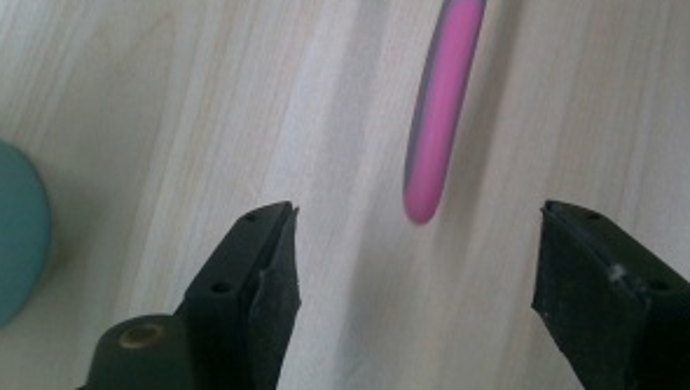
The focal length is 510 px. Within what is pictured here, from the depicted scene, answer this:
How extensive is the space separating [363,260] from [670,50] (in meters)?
0.112

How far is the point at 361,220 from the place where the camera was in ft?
0.510

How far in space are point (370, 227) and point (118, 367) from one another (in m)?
0.098

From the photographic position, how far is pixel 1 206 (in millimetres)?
148

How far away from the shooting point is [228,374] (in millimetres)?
70

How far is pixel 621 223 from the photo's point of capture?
144mm

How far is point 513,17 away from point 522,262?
7.6cm

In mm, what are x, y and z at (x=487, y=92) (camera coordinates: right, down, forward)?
(44, -32, 155)

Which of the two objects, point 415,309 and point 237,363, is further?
point 415,309

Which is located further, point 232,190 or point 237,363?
point 232,190

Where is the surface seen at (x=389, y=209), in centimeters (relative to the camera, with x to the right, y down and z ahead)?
(1.4, 0.4, 15.5)

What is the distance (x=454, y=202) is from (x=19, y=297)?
0.450ft

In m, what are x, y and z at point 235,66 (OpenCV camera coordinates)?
(-0.035, -0.041, 0.167)

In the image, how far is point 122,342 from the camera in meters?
0.070

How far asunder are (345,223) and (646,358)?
0.099 metres

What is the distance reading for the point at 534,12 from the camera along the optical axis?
0.511 feet

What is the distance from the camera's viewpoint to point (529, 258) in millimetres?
148

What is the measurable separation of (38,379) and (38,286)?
0.029 m

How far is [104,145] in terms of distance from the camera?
17.0cm

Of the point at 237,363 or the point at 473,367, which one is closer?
the point at 237,363

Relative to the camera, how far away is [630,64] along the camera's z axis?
15.0 centimetres
